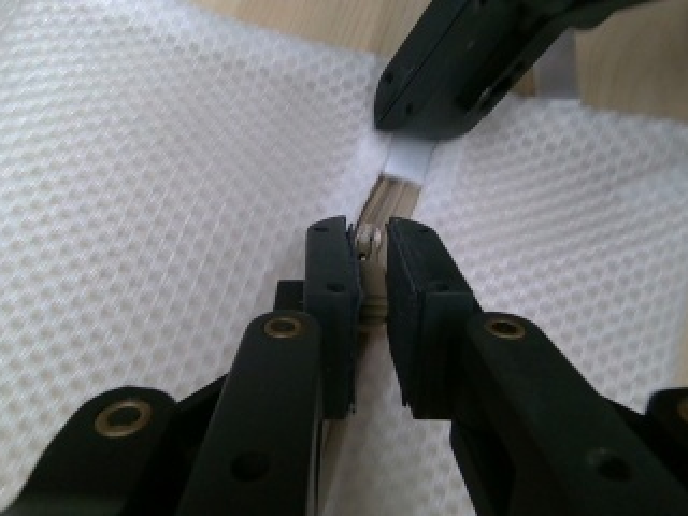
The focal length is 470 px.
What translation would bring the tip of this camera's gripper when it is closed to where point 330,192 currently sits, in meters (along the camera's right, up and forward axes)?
(-0.012, 0.020, 0.015)

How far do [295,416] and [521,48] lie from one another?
3.64 inches

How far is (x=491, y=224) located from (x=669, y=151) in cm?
6.7

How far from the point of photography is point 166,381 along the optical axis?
106 millimetres

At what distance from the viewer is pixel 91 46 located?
0.427ft

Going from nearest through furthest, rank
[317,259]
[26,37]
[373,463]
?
[317,259]
[373,463]
[26,37]

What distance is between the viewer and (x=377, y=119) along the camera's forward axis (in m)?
0.130

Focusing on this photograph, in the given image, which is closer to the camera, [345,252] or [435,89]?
[345,252]

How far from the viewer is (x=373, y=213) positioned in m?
0.127

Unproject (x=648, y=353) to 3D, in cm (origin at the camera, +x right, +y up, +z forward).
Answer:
(8.1, -2.5, 12.5)

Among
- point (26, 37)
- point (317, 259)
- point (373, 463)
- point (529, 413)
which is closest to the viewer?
point (529, 413)

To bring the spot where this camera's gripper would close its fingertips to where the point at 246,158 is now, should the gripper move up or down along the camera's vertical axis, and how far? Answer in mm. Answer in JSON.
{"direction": "up", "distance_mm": 29}

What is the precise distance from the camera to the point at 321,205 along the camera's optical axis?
12.6cm

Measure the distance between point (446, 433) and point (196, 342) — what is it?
6.3cm

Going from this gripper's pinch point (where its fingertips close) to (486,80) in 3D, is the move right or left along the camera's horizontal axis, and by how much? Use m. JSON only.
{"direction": "right", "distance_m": 0.026}

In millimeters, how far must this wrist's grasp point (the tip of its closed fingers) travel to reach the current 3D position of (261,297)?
30

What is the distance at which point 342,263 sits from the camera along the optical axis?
0.277ft

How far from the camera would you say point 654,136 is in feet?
0.482

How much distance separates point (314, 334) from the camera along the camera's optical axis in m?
0.070

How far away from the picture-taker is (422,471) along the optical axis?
0.353 ft

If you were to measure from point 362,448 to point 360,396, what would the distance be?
12 mm

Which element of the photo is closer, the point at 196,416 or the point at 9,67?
the point at 196,416

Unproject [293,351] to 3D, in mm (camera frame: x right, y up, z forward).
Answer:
(-7, -13, 67)

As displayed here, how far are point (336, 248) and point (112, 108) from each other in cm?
8.2

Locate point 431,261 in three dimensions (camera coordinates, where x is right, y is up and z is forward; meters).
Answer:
(0.016, -0.001, 0.085)

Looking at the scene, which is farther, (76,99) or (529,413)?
(76,99)

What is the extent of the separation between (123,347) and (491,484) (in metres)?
0.085
